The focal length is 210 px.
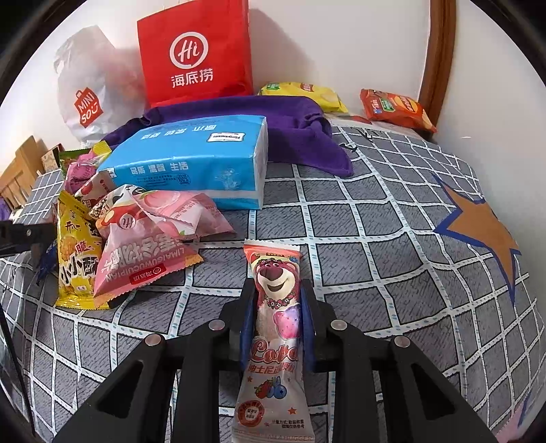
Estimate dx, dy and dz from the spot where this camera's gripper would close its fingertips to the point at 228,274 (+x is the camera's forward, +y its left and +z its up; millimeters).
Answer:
(3, 33, 9)

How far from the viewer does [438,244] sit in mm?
143

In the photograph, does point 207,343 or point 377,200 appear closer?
point 207,343

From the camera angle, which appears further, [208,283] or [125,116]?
[125,116]

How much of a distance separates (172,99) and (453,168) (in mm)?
558

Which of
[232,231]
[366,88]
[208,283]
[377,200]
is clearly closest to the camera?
[208,283]

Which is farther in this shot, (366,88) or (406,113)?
(366,88)

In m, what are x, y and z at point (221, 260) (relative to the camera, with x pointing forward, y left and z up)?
(0.139, 0.039, -0.020)

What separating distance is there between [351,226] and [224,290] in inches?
4.17

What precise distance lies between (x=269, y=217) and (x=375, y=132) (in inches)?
10.13

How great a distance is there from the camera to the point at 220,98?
1.118 feet

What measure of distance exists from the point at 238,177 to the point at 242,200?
0.074ft

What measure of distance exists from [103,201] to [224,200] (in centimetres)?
9.7

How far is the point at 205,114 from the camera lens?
1.156 ft

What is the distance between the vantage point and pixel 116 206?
108 millimetres

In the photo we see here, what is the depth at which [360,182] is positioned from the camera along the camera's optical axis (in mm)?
197

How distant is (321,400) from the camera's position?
80 mm

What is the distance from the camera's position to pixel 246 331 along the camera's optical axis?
75 millimetres

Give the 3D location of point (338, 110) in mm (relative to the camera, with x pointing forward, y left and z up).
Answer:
(361, -121, 245)

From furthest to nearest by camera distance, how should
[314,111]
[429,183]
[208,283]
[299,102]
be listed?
[299,102] → [314,111] → [429,183] → [208,283]

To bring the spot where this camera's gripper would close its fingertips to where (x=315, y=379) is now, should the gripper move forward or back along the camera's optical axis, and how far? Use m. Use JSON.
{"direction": "back", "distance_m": 0.042}

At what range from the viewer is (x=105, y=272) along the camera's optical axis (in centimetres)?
9.3

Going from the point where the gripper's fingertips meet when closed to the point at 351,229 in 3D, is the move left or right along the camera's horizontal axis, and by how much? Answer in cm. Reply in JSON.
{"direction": "right", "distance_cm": 5.7}

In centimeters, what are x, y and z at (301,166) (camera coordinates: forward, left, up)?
(21.8, -2.5, 7.0)

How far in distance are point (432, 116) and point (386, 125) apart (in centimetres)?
20.8

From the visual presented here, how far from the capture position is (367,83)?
398 mm

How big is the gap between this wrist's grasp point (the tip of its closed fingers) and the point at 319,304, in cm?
4.2
